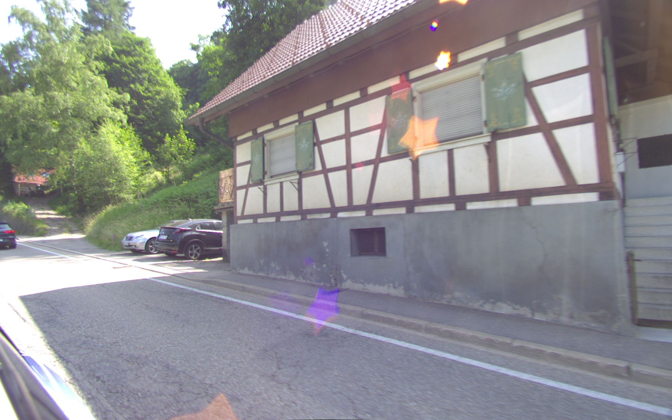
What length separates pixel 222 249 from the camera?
1294 cm

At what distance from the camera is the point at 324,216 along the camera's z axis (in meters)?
7.11

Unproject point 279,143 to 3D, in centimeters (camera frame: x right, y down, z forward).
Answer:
(-121, -149, 822)

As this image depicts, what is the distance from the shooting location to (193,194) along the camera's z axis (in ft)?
66.6

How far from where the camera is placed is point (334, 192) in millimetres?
6946

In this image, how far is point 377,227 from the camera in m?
6.15

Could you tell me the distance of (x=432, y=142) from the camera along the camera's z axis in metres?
5.69

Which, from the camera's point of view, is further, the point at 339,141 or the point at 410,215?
the point at 339,141

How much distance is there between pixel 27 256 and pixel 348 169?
17.0m

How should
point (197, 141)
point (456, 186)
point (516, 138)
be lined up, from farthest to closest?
point (197, 141)
point (456, 186)
point (516, 138)

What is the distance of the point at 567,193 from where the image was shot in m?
4.42

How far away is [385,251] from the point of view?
6.60m

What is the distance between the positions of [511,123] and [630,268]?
2192 mm

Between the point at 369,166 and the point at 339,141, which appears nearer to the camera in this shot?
the point at 369,166

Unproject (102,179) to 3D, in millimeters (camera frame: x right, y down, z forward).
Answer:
(-19908, -2515, 30363)

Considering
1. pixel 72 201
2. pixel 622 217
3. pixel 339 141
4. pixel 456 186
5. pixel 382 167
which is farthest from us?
pixel 72 201

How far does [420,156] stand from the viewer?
573cm

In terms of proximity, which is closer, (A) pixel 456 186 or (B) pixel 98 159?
(A) pixel 456 186

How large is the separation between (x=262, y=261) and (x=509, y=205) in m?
5.43

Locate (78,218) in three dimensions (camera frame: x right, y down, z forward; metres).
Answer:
(-27.47, 0.98, 38.00)

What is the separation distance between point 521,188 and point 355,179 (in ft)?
9.30

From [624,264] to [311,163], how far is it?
5.26 meters

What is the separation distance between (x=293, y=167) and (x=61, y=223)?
3604cm
